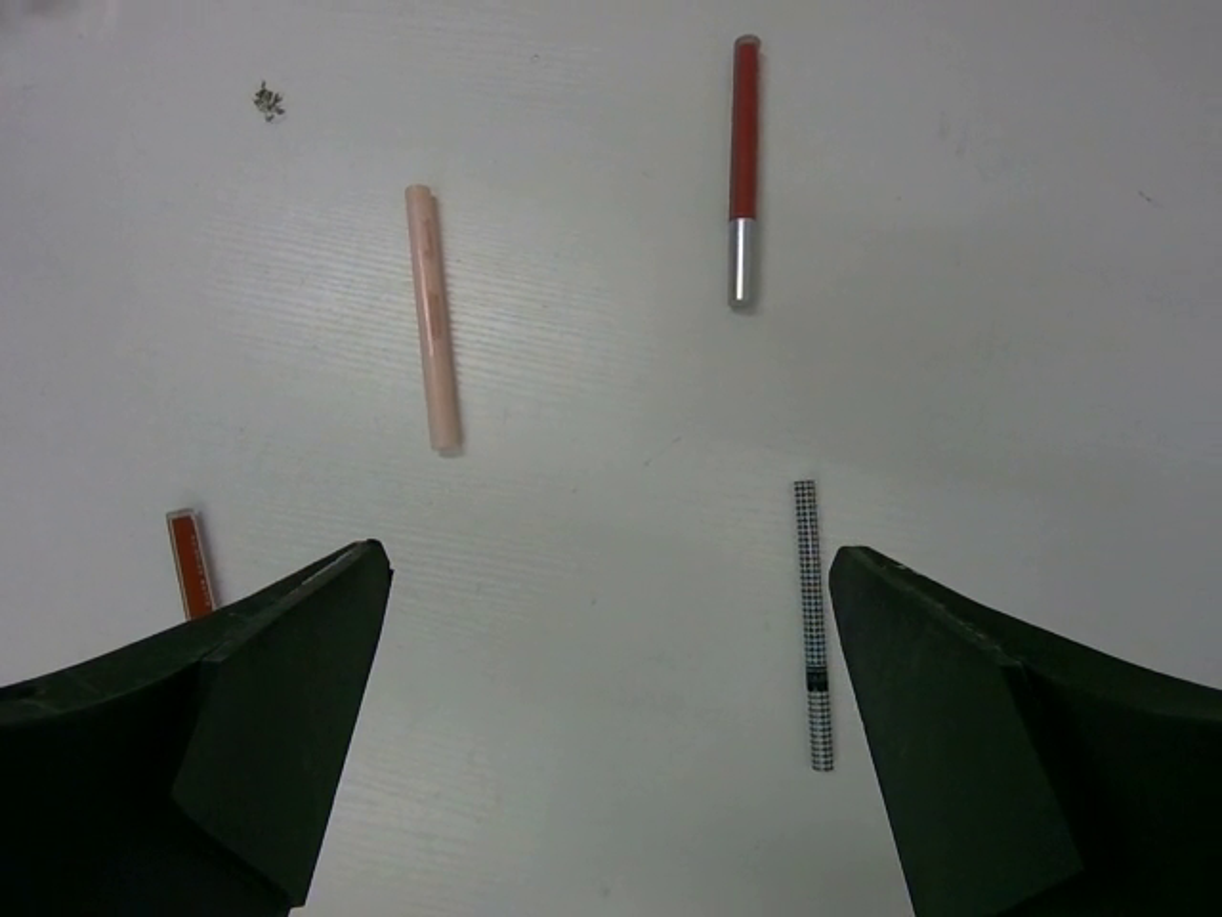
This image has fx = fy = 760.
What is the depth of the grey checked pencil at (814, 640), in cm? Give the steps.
True size ≈ 12.8 cm
Opposite edges: (805, 480), (823, 770)
Size in the image = √((823 - 805)² + (770 - 480)²) = 291 px
Distance from the camera = focal length × true size / size in the image = 760 × 12.8 / 291 = 33.4 cm
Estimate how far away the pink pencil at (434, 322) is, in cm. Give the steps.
True size ≈ 13.2 cm
Opposite edges: (420, 186), (448, 455)
Size in the image = √((448 - 420)² + (455 - 186)²) = 270 px
Distance from the camera = focal length × true size / size in the image = 760 × 13.2 / 270 = 37.2 cm
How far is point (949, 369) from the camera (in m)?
0.345
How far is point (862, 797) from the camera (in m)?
0.331
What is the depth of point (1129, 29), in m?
0.353
